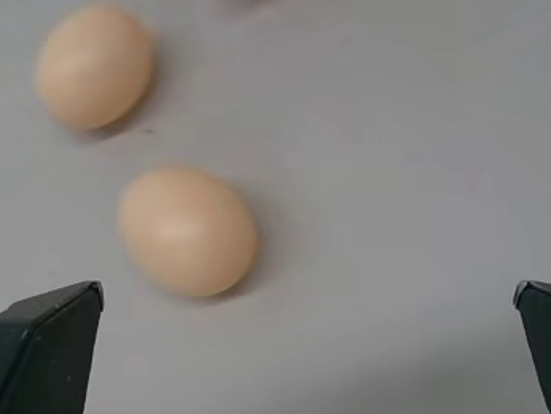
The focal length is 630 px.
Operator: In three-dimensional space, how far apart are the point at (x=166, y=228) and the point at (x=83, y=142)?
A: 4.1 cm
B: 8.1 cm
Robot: B
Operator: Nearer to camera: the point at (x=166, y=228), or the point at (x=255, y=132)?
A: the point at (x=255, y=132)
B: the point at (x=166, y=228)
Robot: B
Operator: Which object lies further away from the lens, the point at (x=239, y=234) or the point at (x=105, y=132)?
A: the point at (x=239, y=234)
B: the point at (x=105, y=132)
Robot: B
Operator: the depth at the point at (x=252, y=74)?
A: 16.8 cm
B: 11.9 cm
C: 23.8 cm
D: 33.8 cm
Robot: C
